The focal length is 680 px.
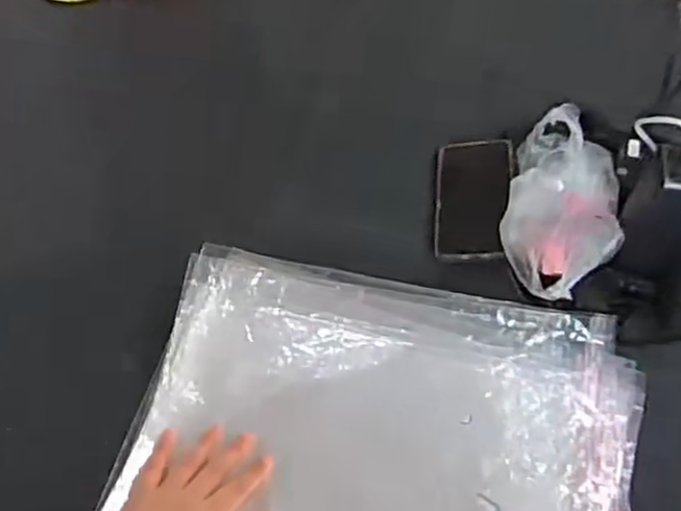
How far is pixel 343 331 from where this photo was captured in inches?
24.26

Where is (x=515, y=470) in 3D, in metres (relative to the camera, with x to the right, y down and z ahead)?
(0.139, 0.176, 0.552)

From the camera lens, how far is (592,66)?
0.93 metres

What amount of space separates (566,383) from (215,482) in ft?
1.02

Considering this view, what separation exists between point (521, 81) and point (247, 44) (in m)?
0.41

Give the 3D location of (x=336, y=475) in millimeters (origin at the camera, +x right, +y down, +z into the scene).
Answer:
(-5, 185, 552)

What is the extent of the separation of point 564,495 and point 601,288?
0.21 m

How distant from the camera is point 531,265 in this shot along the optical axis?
0.66 meters

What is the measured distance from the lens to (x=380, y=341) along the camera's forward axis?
61.7cm

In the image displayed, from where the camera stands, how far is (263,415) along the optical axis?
1.891ft

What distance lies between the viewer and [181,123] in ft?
3.46

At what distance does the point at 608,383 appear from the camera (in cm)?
60.0

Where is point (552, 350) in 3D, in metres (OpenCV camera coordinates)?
(0.182, 0.087, 0.616)

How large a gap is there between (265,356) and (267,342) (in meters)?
0.01

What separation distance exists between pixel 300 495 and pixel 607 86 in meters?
0.66

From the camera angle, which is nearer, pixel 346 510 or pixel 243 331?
pixel 346 510

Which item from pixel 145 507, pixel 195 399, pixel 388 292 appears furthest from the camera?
pixel 388 292

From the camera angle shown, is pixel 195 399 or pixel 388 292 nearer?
pixel 195 399

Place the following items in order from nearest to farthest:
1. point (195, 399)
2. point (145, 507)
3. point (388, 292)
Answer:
point (145, 507), point (195, 399), point (388, 292)

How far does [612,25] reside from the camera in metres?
0.95

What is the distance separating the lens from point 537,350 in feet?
2.02

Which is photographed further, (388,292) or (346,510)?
(388,292)

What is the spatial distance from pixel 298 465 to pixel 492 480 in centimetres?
15.7
